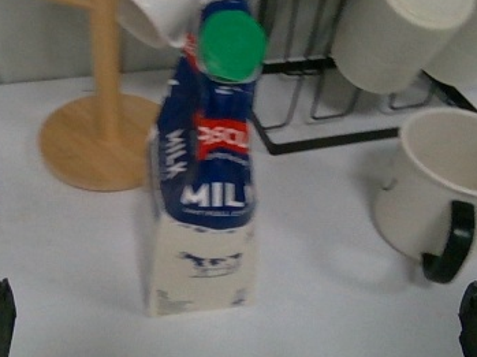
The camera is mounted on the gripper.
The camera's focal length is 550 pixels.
1. How far off are the gripper fingertips from the cup at (461, 170)?
39.9 cm
